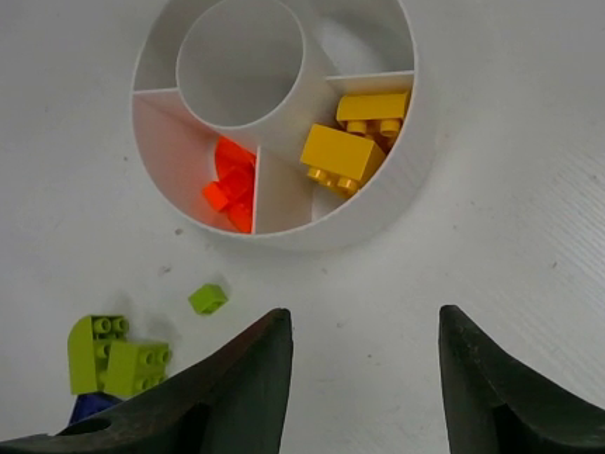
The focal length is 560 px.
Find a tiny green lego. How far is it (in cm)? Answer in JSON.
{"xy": [93, 338], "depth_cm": 33.6}
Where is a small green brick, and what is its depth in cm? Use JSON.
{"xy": [136, 368], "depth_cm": 32.7}
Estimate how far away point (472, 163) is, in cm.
32.1
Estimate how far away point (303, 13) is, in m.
0.31
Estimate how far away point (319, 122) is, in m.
0.25
